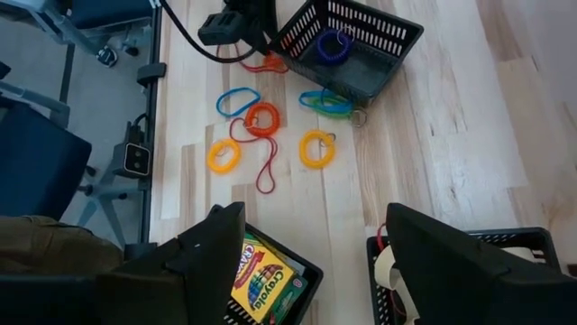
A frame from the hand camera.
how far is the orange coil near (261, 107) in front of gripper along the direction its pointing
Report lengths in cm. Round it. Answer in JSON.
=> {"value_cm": 34}
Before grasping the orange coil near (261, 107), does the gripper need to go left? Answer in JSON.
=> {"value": true}
